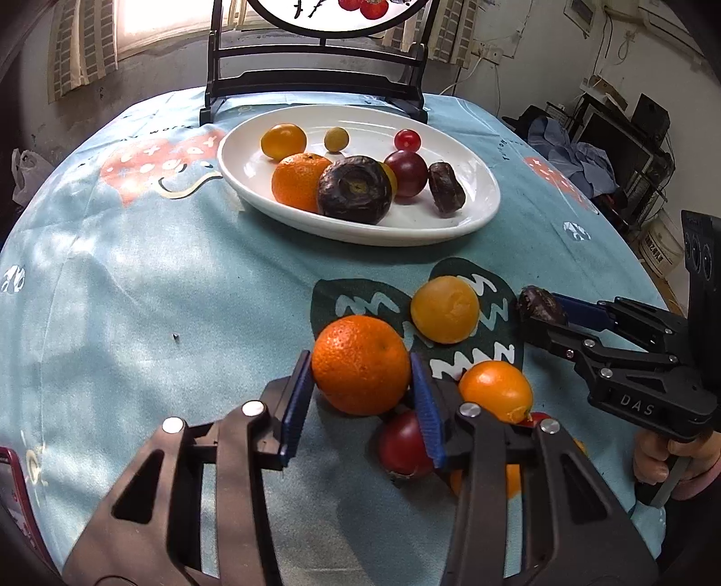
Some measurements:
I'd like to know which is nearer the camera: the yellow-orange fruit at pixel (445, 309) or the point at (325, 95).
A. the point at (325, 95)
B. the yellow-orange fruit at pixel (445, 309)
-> B
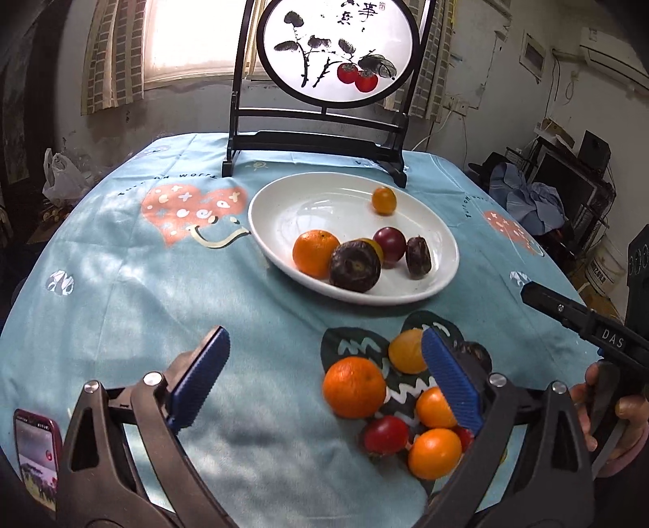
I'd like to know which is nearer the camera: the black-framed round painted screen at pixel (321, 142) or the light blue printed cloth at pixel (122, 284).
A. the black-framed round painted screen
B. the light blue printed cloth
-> B
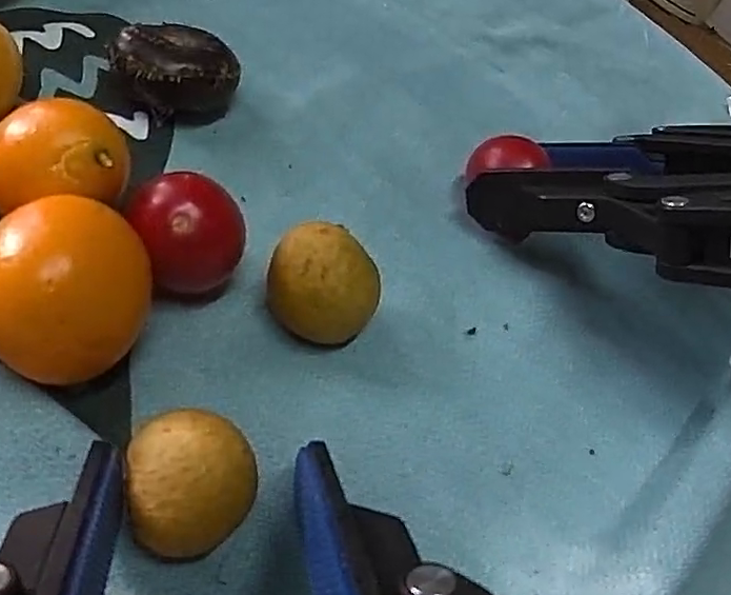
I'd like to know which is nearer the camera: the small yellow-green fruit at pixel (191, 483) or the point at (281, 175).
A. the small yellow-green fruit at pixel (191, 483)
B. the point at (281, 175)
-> A
